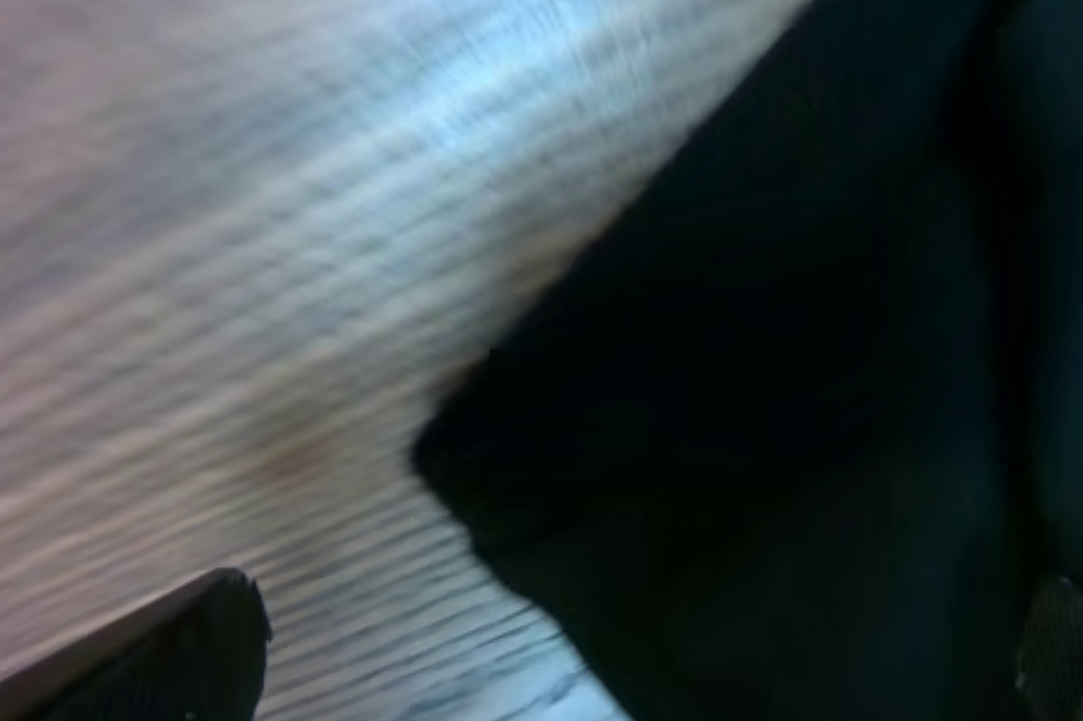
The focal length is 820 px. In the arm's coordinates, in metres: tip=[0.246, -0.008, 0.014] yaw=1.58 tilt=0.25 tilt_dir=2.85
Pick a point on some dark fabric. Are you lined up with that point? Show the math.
Dark fabric: pixel (998, 327)
Spot straight below the gripper: (630, 518)
Offset right in the image ≈ 0.056 m
Offset up in the image ≈ 0.027 m
Image right, in the arm's axes = (cos(yaw), sin(yaw)) = (cos(1.58), sin(1.58)) = (-0.009, 1.000)
Image up, in the arm's axes = (-sin(yaw), cos(yaw)) = (-1.000, -0.009)
Move = offset right * image right + offset up * image up = 0.056 * (-0.009, 1.000) + 0.027 * (-1.000, -0.009) = (-0.028, 0.056) m
Goal = tip + move = (0.246, -0.008) + (-0.028, 0.056) = (0.218, 0.048) m
Distance to move = sqrt((-0.028)^2 + 0.056^2) = 0.063 m
Lined up (within 0.02 m)? 0.063 >= 0.02, so no
